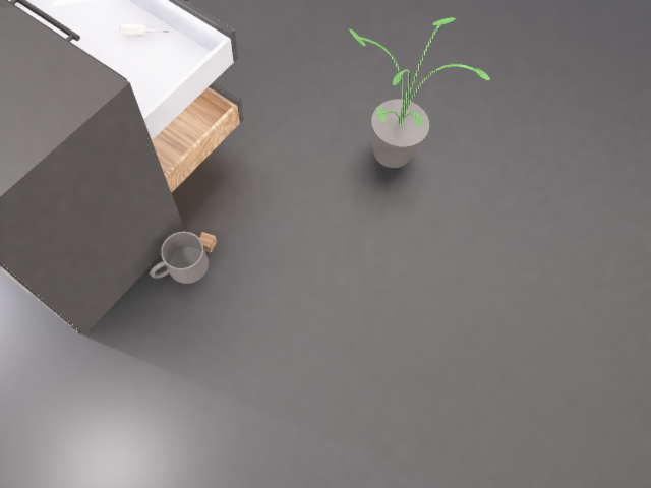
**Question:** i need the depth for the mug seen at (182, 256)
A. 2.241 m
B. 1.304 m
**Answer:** B

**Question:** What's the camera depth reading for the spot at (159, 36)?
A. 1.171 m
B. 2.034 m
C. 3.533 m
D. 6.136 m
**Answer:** A

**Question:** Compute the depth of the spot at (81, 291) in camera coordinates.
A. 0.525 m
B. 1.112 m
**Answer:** B

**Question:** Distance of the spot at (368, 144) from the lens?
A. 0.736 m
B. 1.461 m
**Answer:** B

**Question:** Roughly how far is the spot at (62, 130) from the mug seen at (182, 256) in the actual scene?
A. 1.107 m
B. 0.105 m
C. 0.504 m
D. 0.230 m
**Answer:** C

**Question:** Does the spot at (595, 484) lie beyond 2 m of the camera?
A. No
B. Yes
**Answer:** A

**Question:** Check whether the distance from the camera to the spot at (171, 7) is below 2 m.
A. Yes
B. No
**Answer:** A

